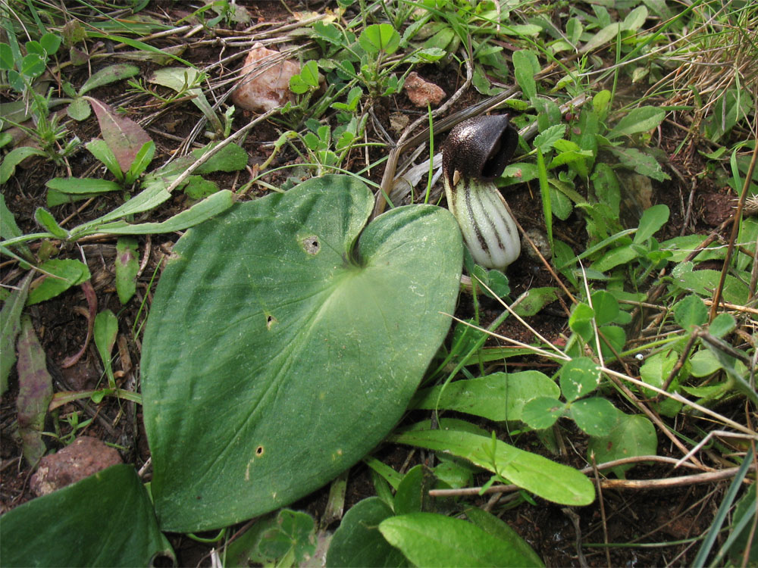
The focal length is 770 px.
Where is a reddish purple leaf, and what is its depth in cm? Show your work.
Position in the image: (31, 391)
Endpoints: (26, 316), (34, 464)
Apparent size = sqrt((34 - 26)^2 + (464 - 316)^2) = 148 px
True size: about 4.1 cm
Distance = focal length * true size / apparent size = 770 * 4.1 / 148 = 21.3 cm
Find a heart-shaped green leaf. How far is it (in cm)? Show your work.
Position in the image: (287, 345)
Endpoints: (157, 512), (411, 206)
Apparent size = sqrt((411 - 157)^2 + (512 - 206)^2) = 398 px
True size: about 10.6 cm
Distance = focal length * true size / apparent size = 770 * 10.6 / 398 = 20.5 cm
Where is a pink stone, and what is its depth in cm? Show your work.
Position in the image: (73, 464)
Endpoints: (29, 484), (111, 447)
Apparent size = sqrt((111 - 29)^2 + (484 - 447)^2) = 90 px
True size: about 2.4 cm
Distance = focal length * true size / apparent size = 770 * 2.4 / 90 = 20.5 cm
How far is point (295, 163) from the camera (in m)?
0.259
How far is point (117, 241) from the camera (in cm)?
23.8
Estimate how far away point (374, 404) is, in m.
0.198
